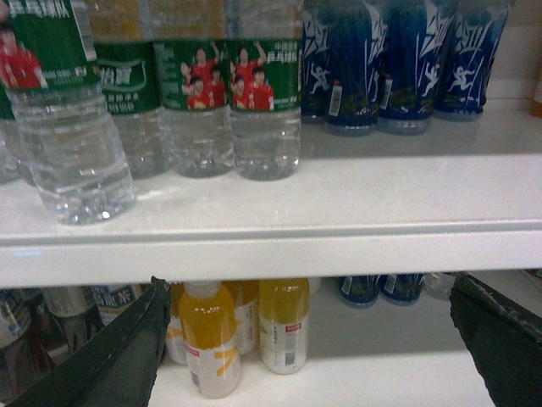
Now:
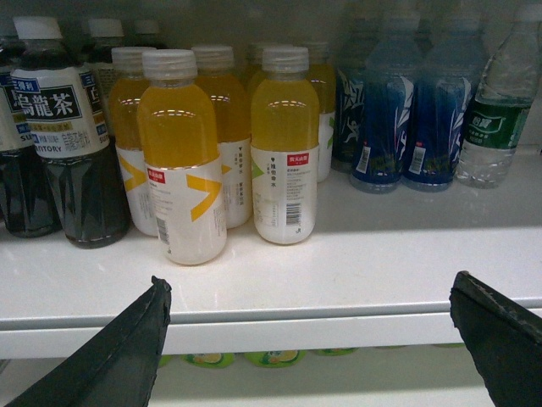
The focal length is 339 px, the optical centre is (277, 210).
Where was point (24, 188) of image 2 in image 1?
[89, 338]
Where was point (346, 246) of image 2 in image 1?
[331, 377]
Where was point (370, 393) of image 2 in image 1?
out of view
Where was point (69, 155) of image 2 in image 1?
hidden
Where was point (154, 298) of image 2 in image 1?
on the gripper
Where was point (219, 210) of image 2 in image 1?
[236, 361]
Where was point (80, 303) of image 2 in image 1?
out of view
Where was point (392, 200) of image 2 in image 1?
[370, 318]
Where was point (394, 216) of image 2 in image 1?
[370, 339]
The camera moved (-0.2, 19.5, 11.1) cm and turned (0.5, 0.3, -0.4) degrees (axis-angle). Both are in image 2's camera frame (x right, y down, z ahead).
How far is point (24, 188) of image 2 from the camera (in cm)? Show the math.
Same point in image 1: (89, 338)
Lens distortion: small
Corrected for the turn = (89, 338) rotated by (-0.5, -0.3, 0.4) degrees = (85, 340)
Parallax in y = 340 - 188 = 152 px
Pixels from centre = 340 - 210 = 130 px
Depth = (focal length * move down - pixels from centre * move ahead) / parallax = (339 * 19.5 - 130 * 11.1) / 152 = (6610.5 - 1443) / 152 = 5167.5 / 152 = 34.0 cm
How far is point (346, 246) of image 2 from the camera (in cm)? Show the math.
Same point in image 1: (331, 377)
Lens distortion: small
Corrected for the turn = (331, 377) rotated by (-0.5, -0.3, 0.4) degrees = (328, 381)
Parallax in y = 381 - 246 = 135 px
Pixels from centre = 381 - 210 = 171 px
Depth = (focal length * move down - pixels from centre * move ahead) / parallax = (339 * 19.5 - 171 * 11.1) / 135 = (6610.5 - 1898.1) / 135 = 4712.4 / 135 = 34.9 cm
